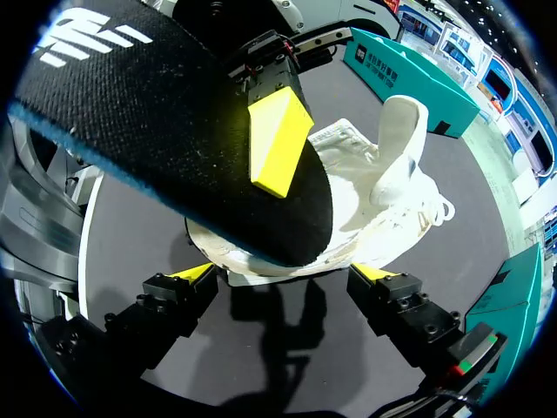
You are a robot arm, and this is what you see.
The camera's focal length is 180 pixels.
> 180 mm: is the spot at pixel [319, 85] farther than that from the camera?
yes
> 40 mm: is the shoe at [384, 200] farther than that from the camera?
yes
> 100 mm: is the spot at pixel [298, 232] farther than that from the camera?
no
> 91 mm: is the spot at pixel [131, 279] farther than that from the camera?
yes
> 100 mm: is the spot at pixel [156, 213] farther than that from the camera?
yes
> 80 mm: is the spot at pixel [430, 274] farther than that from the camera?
yes
